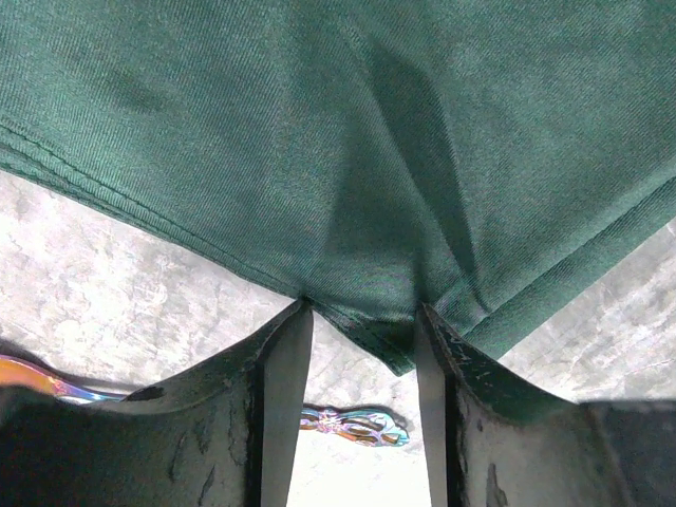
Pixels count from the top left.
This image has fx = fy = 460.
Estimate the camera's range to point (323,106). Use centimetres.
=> ~11.4 centimetres
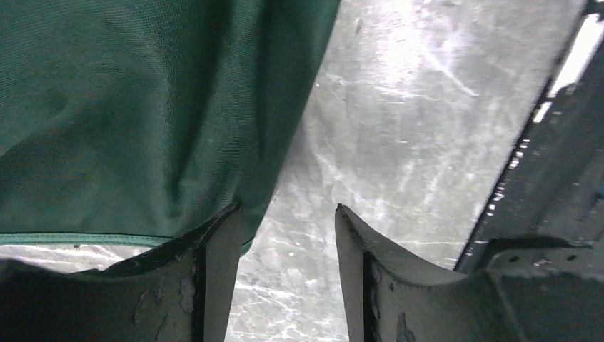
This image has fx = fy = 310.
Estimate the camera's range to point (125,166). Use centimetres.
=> ~15.6 centimetres
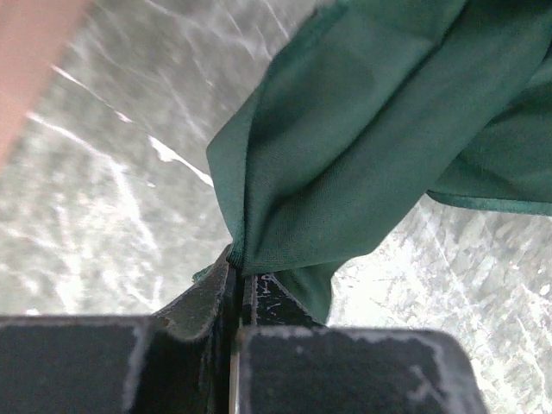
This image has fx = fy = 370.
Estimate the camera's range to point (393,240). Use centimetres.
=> ~27.4 centimetres
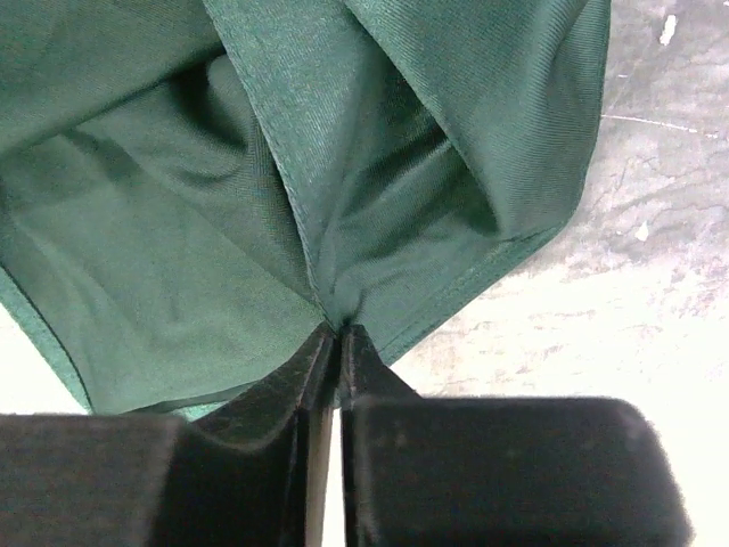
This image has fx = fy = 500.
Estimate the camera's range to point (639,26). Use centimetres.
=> ~15.6 centimetres
